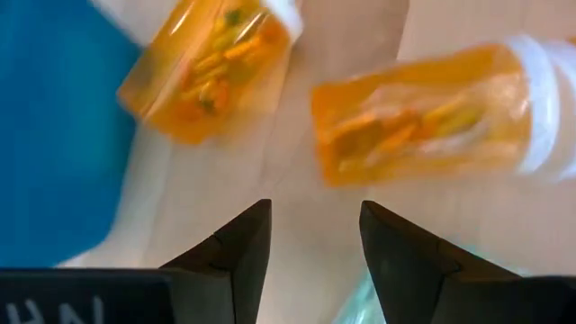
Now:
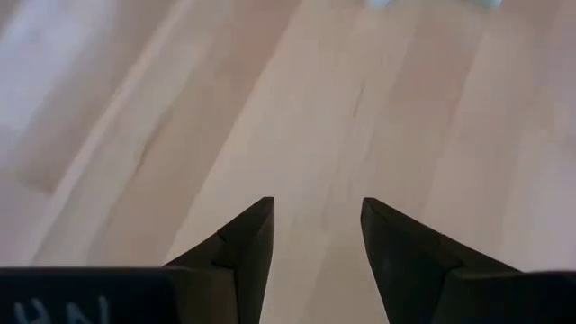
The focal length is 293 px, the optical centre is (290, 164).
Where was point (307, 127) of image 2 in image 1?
out of view
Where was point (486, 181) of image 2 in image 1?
out of view
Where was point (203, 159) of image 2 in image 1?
out of view
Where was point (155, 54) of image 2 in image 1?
out of view
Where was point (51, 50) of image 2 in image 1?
out of view
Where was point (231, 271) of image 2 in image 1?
on the gripper
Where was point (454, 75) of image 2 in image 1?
out of view
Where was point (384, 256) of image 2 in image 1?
on the gripper
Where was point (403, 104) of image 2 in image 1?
out of view
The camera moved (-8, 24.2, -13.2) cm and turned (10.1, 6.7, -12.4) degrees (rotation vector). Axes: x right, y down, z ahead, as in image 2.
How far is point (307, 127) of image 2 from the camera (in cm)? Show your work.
In image 1: out of view, so can't triangulate
Depth ≈ 21.2 cm
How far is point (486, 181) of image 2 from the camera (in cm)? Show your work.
In image 1: out of view, so can't triangulate
Depth ≈ 20.0 cm
